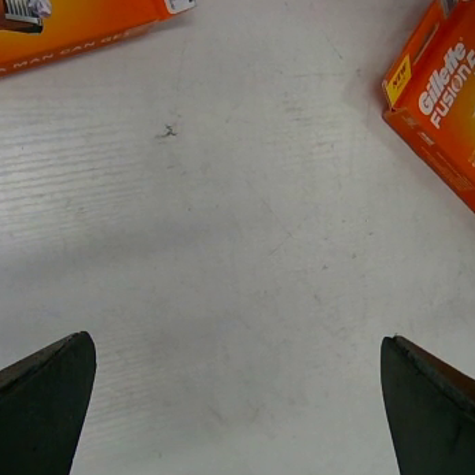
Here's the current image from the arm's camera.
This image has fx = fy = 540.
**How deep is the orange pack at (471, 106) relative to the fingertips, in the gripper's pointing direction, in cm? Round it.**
25

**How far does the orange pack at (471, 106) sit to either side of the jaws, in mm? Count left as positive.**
-148

